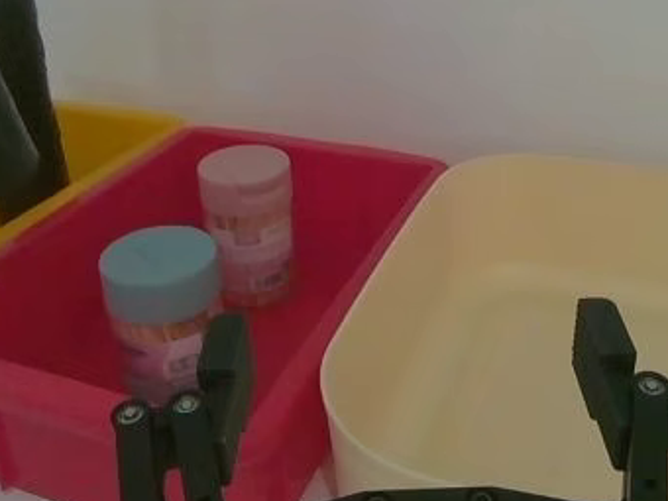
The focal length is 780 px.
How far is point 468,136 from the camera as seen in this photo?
48.6 centimetres

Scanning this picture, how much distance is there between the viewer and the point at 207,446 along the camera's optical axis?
0.484ft

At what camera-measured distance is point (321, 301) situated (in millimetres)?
439

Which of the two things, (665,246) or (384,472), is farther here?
(665,246)

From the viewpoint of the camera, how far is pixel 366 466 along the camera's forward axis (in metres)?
0.244

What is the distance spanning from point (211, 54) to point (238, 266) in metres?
0.188

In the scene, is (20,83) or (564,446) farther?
(20,83)

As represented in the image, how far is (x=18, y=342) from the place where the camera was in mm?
383

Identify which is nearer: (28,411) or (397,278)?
(28,411)

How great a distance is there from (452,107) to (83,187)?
225mm

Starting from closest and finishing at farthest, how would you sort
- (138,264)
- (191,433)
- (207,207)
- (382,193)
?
(191,433) → (138,264) → (207,207) → (382,193)

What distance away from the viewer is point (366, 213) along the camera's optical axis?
46.0 centimetres

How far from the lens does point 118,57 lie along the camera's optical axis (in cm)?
56.6

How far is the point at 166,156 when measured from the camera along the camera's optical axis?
1.528ft

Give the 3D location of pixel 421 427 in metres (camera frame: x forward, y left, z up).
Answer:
(0.355, -0.040, -0.079)

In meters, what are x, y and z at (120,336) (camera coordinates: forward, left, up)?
(0.335, 0.088, -0.035)

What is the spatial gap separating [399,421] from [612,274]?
16.2 centimetres

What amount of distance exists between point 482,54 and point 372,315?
21.1 cm

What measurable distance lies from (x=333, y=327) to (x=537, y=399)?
11.7 centimetres

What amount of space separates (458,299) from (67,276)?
207 mm

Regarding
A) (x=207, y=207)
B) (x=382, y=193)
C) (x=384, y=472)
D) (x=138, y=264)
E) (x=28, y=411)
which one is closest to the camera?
(x=384, y=472)

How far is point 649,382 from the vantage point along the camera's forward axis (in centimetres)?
15.0

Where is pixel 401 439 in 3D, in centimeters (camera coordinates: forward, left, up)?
(34.7, -3.0, -8.2)
